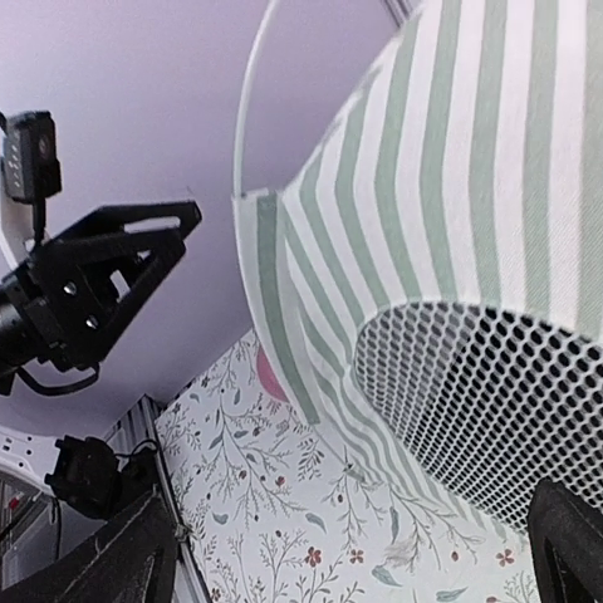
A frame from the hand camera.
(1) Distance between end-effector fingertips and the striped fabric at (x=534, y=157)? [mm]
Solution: ~108 millimetres.
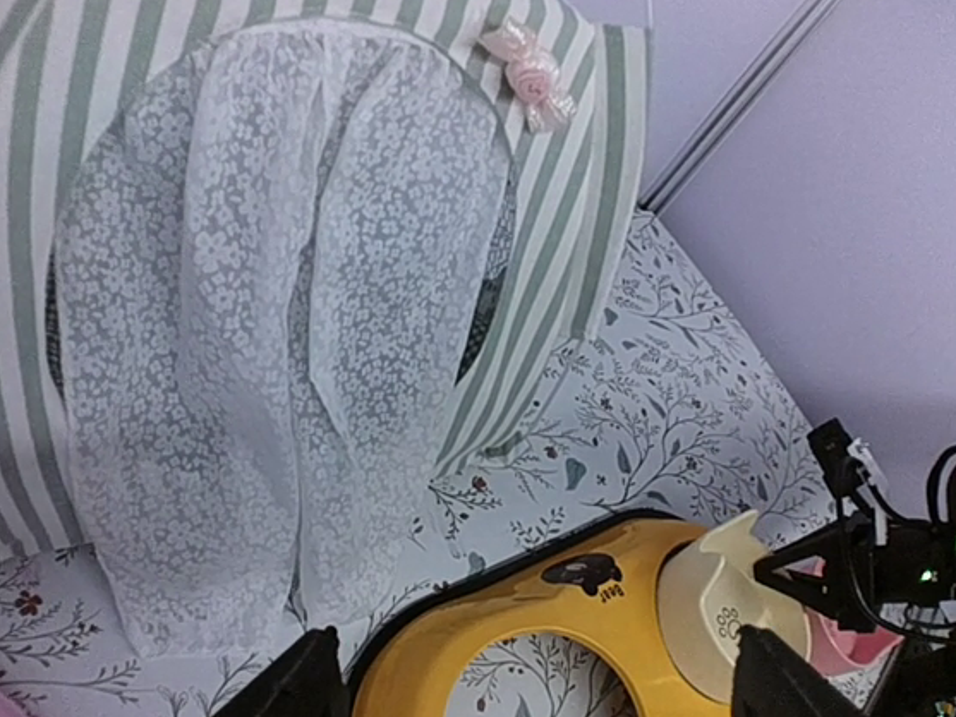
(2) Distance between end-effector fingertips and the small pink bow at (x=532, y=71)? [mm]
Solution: ~199 millimetres.
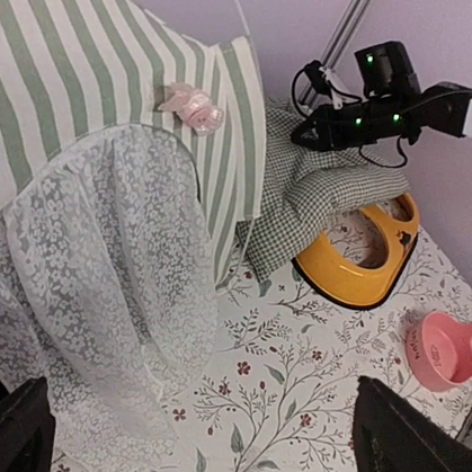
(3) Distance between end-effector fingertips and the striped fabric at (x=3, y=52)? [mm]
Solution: ~146 millimetres.
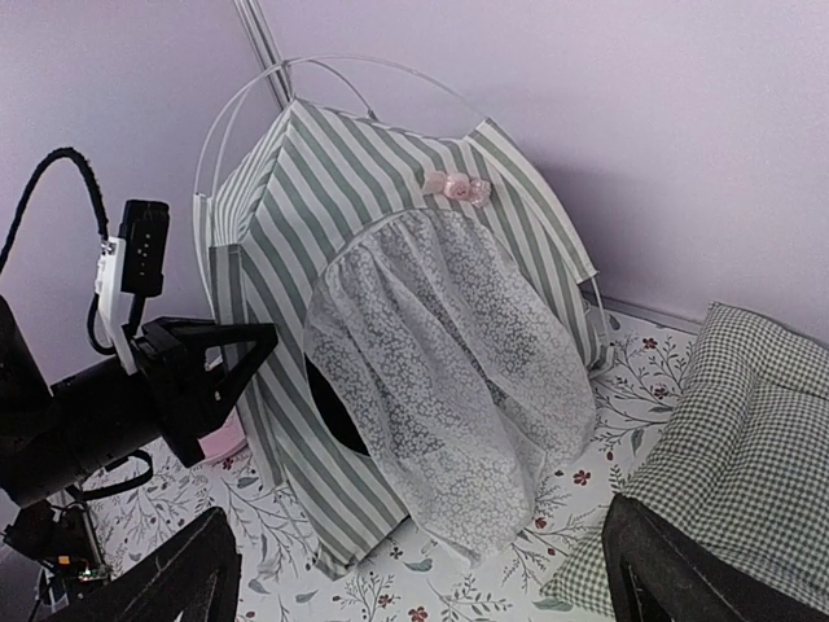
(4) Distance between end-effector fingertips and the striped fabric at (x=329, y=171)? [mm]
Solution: ~283 millimetres.
